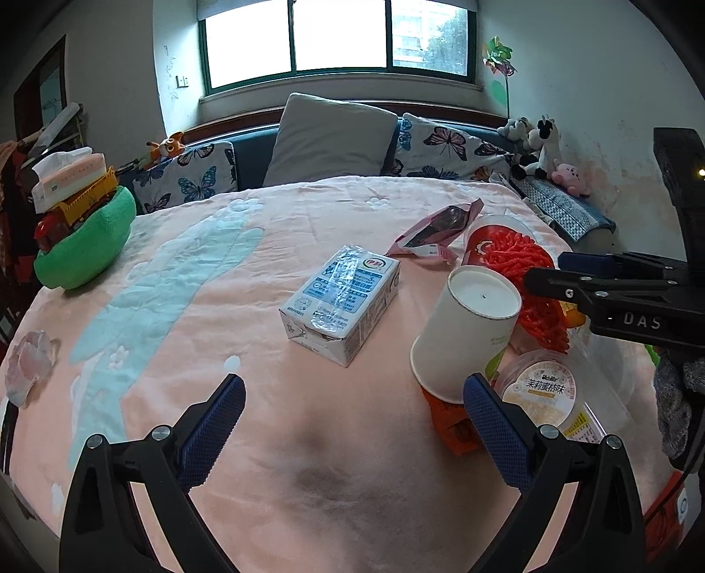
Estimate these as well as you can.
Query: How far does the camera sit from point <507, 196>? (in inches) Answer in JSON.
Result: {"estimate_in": 19.2}
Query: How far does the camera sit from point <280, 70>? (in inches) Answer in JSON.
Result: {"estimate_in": 54.1}
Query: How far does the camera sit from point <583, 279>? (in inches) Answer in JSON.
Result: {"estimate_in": 4.4}
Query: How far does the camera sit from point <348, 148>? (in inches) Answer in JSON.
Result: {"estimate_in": 39.8}
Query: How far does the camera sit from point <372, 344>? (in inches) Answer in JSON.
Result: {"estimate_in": 9.4}
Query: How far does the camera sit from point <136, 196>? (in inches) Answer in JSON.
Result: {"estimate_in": 39.5}
